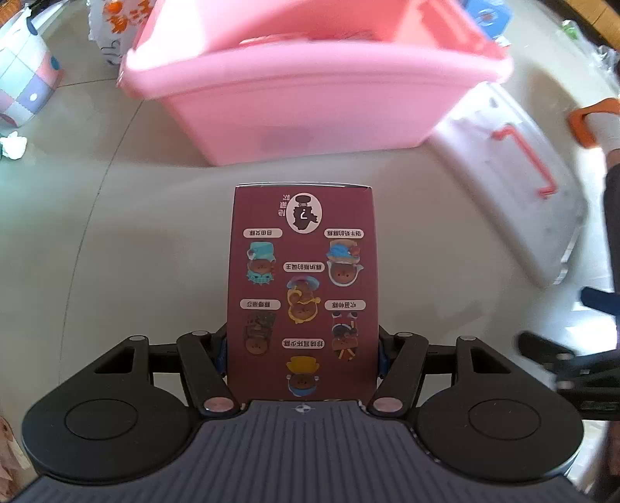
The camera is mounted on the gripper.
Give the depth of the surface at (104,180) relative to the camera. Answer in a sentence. The camera sees the surface at (104,180) at a depth of 274 millimetres.
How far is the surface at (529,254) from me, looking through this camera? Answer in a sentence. The z-distance from the camera to the surface at (529,254) is 255 millimetres.
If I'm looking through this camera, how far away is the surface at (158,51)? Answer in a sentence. The picture puts the surface at (158,51) at a depth of 151 millimetres.
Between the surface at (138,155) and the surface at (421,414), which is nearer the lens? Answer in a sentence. Of the surface at (421,414) and the surface at (138,155), the one in front from the camera's view is the surface at (421,414).
